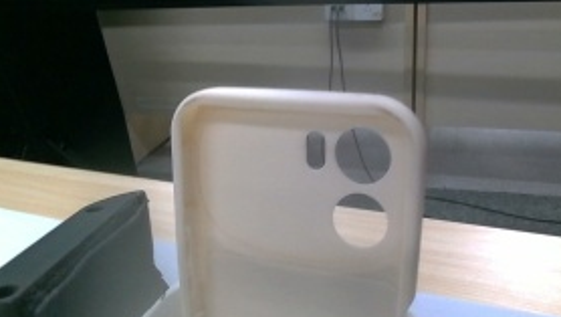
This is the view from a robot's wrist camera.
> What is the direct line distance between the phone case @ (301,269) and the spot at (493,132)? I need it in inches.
around 58.3 inches
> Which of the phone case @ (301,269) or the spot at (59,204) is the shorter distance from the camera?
the phone case @ (301,269)
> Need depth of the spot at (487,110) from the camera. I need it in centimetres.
around 128.6 centimetres
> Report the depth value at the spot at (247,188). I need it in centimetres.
around 15.0 centimetres
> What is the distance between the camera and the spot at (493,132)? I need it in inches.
around 56.5 inches
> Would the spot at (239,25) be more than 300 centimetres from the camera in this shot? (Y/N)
N
